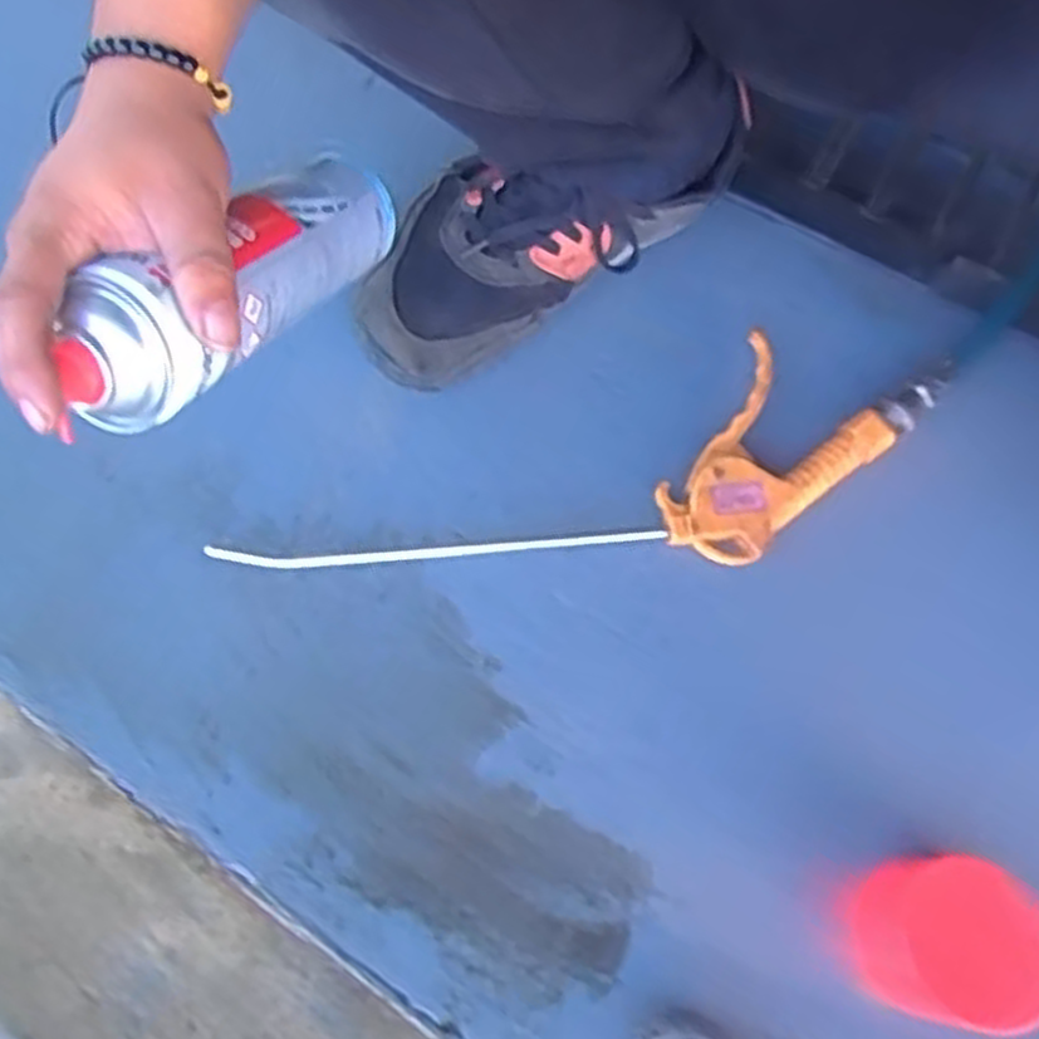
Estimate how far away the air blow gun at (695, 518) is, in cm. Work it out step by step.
Edge pixels: (204, 550), (948, 365)
Real size ~ 41.1 cm
Size in the image = sqrt((948 - 204)**2 + (550 - 365)**2) = 767 px
Focal length ~ 990 px
Depth = focal length * real size / size in the image = 990 * 41.1 / 767 = 53.0 cm
